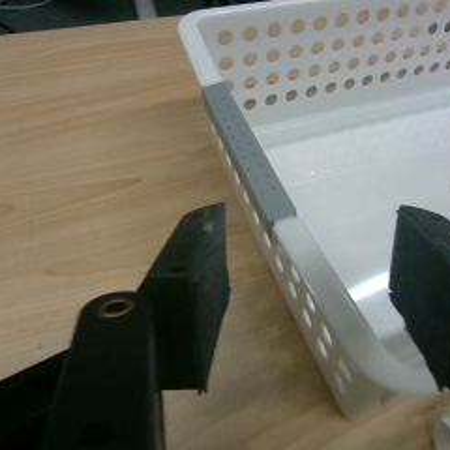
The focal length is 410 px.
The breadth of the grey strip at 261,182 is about 12 mm.
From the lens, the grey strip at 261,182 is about 146 mm away.
